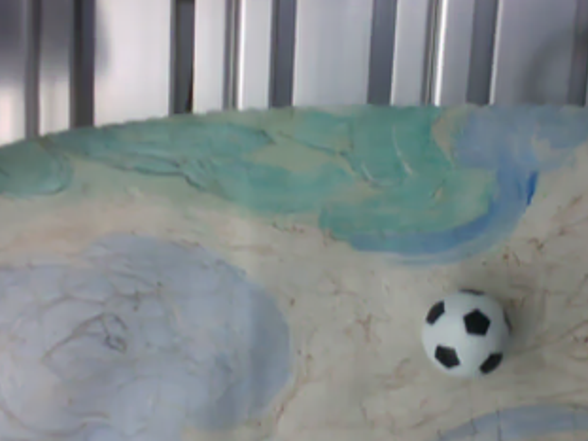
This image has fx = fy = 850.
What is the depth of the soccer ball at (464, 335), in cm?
32.6
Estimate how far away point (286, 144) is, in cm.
33.9
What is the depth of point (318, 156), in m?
0.340
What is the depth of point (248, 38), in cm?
33.6
